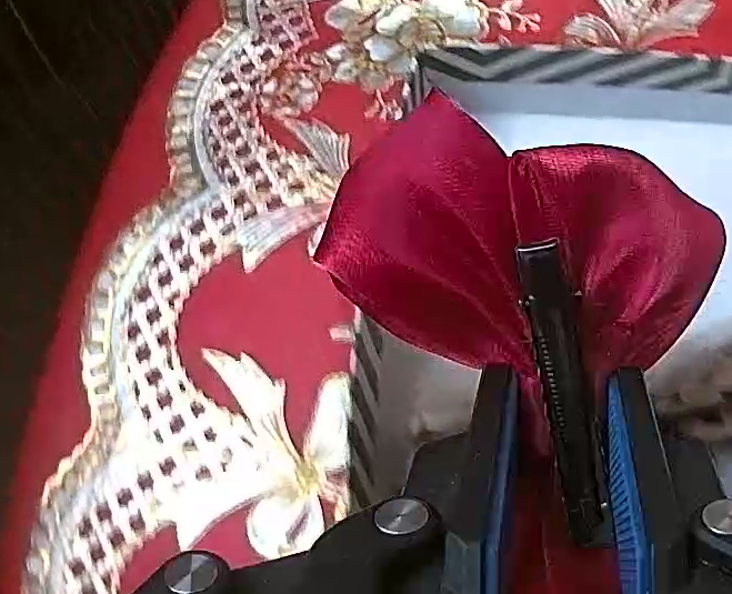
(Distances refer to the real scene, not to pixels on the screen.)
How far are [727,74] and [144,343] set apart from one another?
0.785ft

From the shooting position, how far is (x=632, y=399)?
0.339 feet

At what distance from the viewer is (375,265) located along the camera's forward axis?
0.124m

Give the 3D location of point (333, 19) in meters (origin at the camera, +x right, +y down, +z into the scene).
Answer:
(-0.020, -0.127, 0.301)

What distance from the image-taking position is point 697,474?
88mm

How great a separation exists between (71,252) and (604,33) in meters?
0.357

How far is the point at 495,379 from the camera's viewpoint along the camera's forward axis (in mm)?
114

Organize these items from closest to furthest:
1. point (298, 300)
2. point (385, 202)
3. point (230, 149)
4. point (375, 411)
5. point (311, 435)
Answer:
point (385, 202), point (375, 411), point (311, 435), point (298, 300), point (230, 149)

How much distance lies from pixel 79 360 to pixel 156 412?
0.139 ft

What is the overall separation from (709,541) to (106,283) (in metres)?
0.242

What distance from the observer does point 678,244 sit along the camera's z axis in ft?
0.368

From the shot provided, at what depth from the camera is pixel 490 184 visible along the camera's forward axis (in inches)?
4.53

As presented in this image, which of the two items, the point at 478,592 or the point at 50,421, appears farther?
the point at 50,421

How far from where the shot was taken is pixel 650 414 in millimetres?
99

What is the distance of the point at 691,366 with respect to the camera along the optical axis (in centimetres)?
18.0

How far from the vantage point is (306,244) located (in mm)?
254

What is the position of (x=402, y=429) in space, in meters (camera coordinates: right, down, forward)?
(0.010, 0.040, 0.205)

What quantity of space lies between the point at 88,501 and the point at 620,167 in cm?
21.0

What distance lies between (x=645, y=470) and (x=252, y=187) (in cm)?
21.1

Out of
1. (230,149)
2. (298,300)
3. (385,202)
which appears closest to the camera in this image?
(385,202)

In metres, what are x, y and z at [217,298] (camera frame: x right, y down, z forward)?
(-0.056, 0.001, 0.251)

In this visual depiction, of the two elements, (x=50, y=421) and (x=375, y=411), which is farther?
(x=50, y=421)

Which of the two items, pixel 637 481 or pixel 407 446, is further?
pixel 407 446
